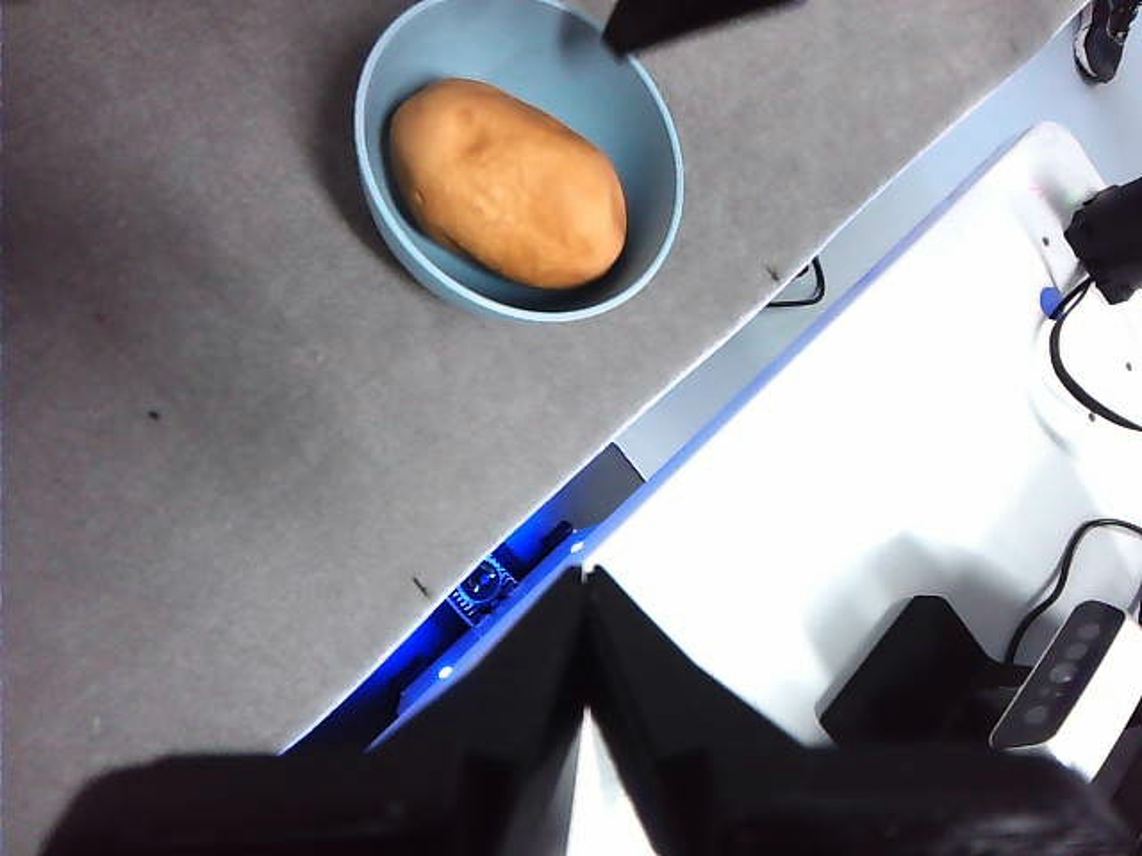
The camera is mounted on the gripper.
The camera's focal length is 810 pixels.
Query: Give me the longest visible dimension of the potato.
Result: Approximately 9.0 cm
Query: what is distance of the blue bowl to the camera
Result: Approximately 30.6 cm
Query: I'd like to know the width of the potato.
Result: Approximately 5.5 cm
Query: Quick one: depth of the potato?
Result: Approximately 27.5 cm
